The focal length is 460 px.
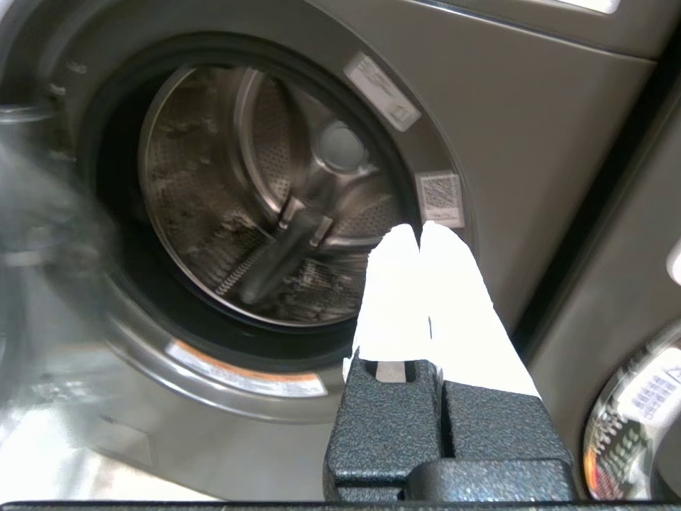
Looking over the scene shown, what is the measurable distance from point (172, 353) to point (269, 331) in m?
0.143

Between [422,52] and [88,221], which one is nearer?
[422,52]

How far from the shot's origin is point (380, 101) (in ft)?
1.435

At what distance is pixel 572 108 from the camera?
0.355m

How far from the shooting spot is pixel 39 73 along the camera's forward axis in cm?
51.5

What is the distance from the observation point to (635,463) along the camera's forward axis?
49.0 cm

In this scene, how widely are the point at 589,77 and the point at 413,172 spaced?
0.182 meters

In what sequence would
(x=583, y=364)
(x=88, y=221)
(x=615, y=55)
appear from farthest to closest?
(x=88, y=221) → (x=583, y=364) → (x=615, y=55)

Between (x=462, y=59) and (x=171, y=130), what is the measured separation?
0.422m

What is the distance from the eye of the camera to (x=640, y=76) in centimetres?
34.6

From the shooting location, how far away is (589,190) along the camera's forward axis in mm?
411

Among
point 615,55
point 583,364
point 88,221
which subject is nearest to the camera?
point 615,55

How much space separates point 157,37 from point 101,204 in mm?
241

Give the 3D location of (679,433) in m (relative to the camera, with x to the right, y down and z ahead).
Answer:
(0.361, 0.191, 0.456)

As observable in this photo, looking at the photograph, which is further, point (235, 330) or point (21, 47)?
point (235, 330)

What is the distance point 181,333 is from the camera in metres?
0.691

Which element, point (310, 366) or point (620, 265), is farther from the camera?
point (310, 366)

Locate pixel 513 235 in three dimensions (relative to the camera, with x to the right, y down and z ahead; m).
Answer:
(0.167, -0.020, 0.431)

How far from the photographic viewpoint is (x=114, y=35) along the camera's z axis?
485 millimetres

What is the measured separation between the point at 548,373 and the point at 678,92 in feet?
1.006

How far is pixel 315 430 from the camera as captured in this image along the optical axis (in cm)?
67.6

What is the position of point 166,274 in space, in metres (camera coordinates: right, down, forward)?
(-0.260, 0.028, 0.716)

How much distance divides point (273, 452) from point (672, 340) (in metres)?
0.575
